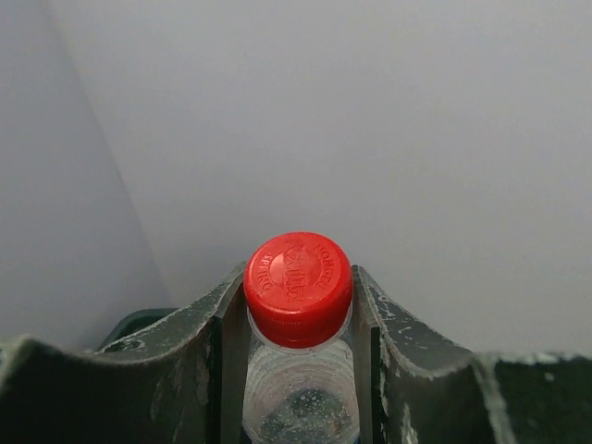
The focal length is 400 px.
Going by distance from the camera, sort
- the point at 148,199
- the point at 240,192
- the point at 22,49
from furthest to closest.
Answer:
the point at 148,199
the point at 240,192
the point at 22,49

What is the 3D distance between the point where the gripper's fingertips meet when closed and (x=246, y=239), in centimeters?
35.9

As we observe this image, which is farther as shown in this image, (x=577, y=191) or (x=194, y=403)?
(x=577, y=191)

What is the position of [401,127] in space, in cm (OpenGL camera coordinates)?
(10.5, 9.4, -39.0)

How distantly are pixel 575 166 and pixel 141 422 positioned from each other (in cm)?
42.9

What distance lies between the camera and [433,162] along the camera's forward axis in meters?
0.398

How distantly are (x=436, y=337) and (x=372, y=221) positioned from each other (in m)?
0.371

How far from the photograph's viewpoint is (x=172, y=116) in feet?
1.467

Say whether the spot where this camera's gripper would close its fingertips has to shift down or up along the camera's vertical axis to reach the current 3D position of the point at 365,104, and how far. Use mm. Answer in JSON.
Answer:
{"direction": "up", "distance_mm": 134}

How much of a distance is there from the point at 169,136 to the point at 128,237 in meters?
0.135

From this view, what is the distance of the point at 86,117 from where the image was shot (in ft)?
1.448

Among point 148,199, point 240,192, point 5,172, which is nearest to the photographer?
point 5,172

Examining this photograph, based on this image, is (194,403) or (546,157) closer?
(194,403)

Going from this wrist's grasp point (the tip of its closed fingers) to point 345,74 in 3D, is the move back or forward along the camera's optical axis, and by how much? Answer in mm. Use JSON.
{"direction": "forward", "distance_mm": 232}

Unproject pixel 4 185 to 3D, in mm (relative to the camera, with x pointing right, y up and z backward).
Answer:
(-244, 31, -348)

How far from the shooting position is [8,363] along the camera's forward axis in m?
0.036

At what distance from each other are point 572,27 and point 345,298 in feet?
1.149

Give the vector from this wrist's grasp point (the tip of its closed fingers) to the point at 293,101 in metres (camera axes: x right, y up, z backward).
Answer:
(-0.005, 0.141, -0.257)

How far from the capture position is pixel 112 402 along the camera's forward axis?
0.051 meters

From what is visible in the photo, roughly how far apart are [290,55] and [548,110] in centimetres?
24.6

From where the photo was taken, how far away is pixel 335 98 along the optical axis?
0.394 meters

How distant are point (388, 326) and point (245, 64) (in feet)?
1.215

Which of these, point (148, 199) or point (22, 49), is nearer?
point (22, 49)

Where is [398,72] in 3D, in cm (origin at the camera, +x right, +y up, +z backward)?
(9.6, 14.0, -36.8)

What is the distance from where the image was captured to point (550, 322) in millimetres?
448

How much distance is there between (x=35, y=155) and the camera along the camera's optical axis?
38.0cm

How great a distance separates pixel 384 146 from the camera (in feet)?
1.324
